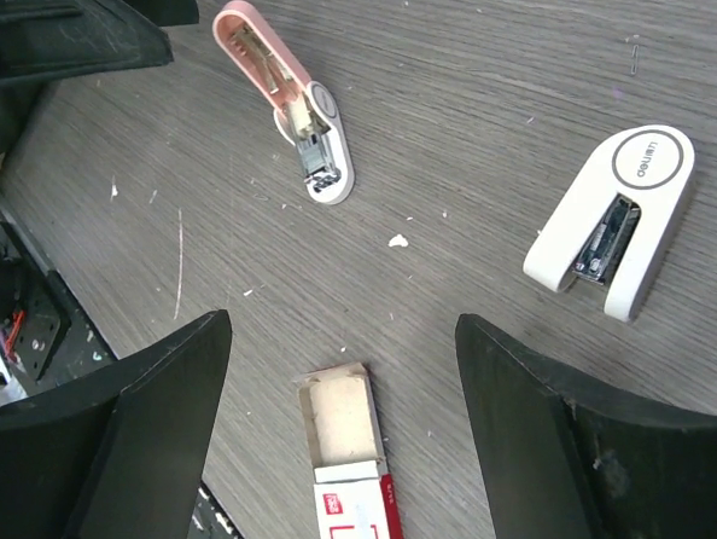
The depth of point (x=610, y=155) is 168 millimetres.
Along the camera's viewing axis, the pink-and-white stapler at (x=289, y=98) is 261 millimetres out.
Comparing point (x=163, y=154) with point (x=564, y=116), the object at greater depth is point (x=163, y=154).
In this image, the depth of point (x=536, y=510) is roughly 89 millimetres.
